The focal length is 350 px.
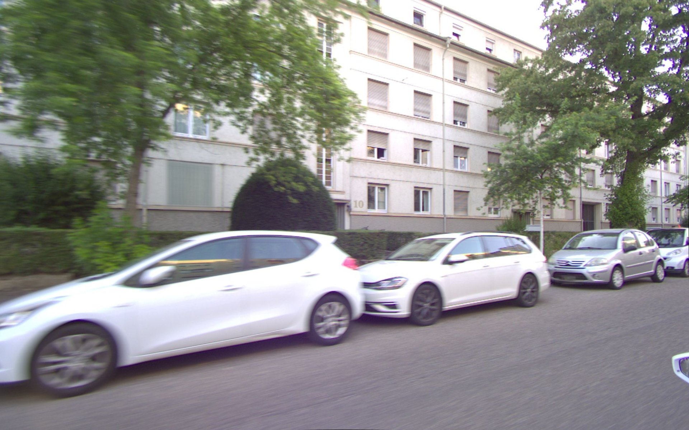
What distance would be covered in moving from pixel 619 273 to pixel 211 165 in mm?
15645

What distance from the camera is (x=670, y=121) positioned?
19025 millimetres

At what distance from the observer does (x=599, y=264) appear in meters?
8.80

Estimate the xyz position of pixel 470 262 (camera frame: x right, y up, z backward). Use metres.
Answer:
(2.14, -0.74, -6.14)

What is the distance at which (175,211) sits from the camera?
51.2 ft

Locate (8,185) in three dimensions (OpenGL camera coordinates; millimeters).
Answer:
(-8610, 787, -8975)

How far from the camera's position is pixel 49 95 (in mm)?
5323

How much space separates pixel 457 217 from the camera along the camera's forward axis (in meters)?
24.6

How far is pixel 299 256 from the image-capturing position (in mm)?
4498

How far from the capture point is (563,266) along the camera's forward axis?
9315 millimetres

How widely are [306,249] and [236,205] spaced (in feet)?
28.0

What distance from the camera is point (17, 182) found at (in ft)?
29.7

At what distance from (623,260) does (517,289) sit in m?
4.70

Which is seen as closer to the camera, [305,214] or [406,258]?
[406,258]

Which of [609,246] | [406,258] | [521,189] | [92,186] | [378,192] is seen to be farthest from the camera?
[378,192]

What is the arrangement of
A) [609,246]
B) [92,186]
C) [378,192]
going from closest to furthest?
[609,246] → [92,186] → [378,192]

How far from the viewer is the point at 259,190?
11.9 meters

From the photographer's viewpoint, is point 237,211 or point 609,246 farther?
point 237,211

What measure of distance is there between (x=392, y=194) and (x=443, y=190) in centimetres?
431

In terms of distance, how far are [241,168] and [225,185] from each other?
1088mm

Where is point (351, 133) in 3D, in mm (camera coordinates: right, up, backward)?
(100, 1875, -8204)

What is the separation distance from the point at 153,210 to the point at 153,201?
1.24 feet

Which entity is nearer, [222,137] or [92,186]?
[92,186]
